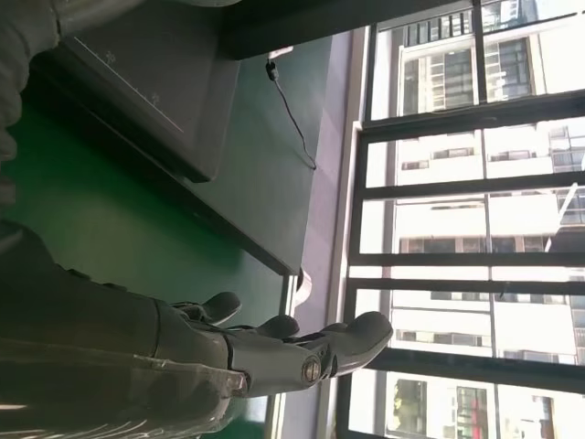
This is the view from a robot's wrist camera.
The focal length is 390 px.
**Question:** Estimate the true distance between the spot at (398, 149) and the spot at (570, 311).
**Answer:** 1.63 m

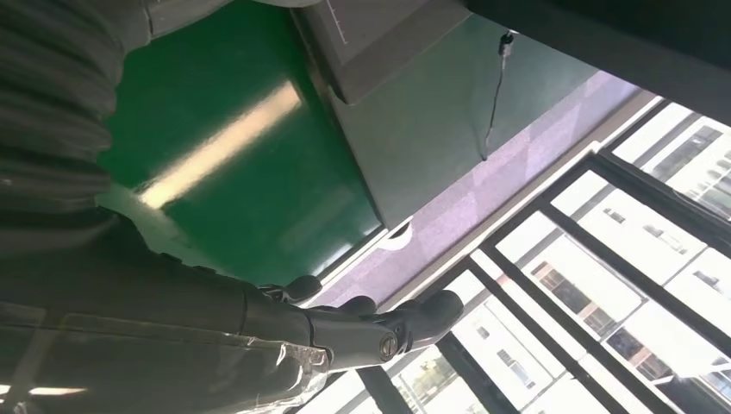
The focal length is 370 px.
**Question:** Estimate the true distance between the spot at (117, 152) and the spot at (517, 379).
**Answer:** 2.60 m

